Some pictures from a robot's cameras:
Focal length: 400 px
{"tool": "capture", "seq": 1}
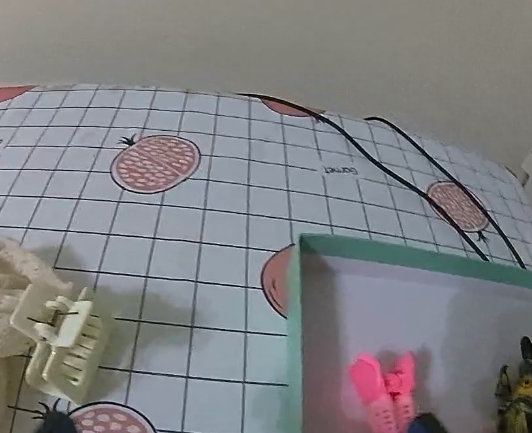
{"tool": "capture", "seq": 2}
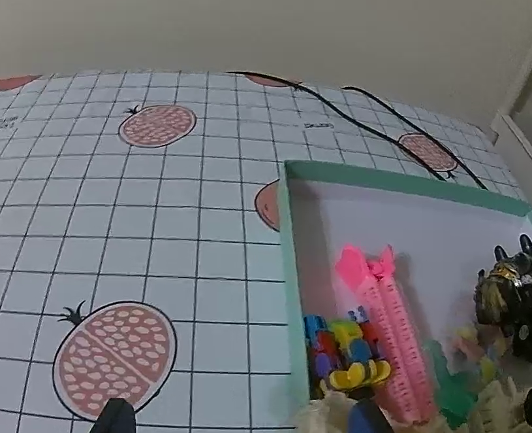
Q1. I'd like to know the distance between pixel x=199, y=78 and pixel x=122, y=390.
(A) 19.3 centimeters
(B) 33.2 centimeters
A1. B

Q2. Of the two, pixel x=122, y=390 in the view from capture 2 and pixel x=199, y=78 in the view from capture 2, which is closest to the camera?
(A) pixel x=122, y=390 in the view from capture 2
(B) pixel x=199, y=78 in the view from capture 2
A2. A

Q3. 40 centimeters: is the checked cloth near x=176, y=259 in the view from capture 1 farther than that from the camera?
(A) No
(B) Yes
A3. A

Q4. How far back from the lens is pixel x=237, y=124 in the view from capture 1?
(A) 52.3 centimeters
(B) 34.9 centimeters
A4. B

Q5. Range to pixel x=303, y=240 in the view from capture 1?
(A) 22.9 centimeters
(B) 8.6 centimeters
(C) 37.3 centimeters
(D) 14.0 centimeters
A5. A

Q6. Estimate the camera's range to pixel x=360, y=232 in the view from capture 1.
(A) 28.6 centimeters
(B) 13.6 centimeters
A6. A

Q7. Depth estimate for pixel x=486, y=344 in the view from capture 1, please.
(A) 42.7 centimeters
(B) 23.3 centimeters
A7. B

